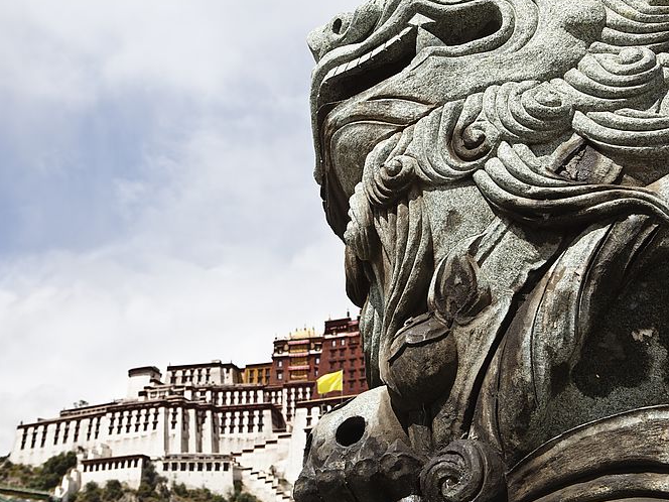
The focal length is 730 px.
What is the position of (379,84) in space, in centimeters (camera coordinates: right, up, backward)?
(20, 73, -323)

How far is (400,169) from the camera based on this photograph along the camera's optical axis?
2900mm

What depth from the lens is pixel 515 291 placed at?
2.50 metres

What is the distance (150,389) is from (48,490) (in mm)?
8661

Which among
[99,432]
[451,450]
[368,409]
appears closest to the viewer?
[451,450]

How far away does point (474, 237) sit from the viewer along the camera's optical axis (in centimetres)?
266

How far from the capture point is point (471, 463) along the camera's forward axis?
7.41 ft

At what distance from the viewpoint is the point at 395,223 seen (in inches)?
116

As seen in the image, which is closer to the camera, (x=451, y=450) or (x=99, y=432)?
(x=451, y=450)

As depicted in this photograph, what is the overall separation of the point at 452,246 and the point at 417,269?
16 centimetres

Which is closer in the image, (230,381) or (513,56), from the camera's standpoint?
(513,56)

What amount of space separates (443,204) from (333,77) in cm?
96

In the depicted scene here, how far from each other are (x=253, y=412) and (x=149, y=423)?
6118mm

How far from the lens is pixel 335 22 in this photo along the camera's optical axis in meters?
3.61

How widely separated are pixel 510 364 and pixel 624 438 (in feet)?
1.36

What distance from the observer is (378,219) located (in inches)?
120

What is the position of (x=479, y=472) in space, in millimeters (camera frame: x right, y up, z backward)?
(450, -689, -2240)

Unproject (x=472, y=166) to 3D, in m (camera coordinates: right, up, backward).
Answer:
(0.52, 0.32, -2.76)

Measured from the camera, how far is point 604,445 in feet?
7.15

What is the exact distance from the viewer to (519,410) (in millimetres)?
2327

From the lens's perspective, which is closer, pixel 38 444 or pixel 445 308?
pixel 445 308

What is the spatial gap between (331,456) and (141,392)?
160 feet

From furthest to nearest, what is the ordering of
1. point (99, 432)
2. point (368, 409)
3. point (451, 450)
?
point (99, 432) → point (368, 409) → point (451, 450)
